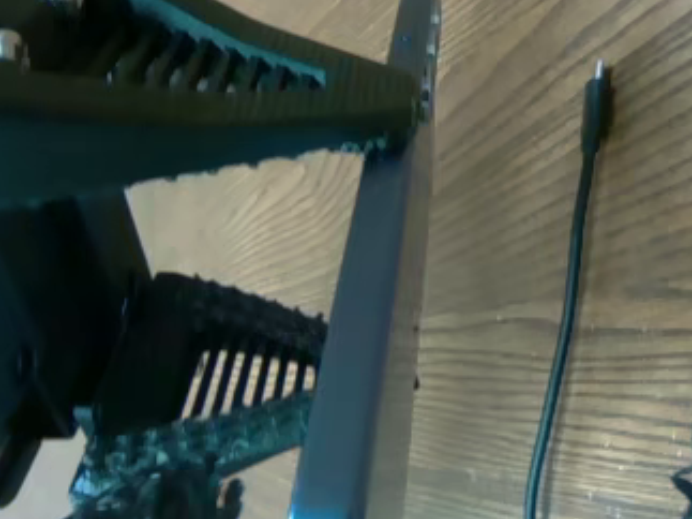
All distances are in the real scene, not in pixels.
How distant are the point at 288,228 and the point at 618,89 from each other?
310 mm

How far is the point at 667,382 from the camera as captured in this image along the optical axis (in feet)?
0.71

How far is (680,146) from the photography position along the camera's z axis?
21.4cm

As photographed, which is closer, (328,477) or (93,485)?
(328,477)

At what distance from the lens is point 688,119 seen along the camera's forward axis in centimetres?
21.0

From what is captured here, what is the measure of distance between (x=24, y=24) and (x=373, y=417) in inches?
3.24

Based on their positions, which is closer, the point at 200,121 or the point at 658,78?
the point at 200,121

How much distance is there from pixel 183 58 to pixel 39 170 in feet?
0.11

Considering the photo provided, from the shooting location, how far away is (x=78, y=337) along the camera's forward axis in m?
0.18

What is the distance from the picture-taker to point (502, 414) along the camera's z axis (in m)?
0.29

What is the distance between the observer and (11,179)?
10.6 centimetres

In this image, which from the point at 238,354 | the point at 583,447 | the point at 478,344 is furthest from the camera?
the point at 478,344

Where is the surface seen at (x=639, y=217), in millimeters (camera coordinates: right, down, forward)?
(102, -14, 228)

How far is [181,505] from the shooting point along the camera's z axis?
8.9cm

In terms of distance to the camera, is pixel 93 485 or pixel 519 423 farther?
pixel 519 423

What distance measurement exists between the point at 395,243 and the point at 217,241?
0.58 metres

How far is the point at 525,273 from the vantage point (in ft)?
0.92

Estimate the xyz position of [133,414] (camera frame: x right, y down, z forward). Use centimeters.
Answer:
(-4.9, 3.7, 17.5)

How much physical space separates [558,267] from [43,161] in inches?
8.01

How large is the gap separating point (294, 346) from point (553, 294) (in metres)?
0.12

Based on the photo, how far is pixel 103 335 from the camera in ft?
0.61

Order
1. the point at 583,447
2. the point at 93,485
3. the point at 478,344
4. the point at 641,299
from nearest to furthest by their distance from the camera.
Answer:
the point at 93,485
the point at 641,299
the point at 583,447
the point at 478,344

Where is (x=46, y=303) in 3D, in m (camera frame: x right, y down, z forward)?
(-0.064, 0.009, 0.163)
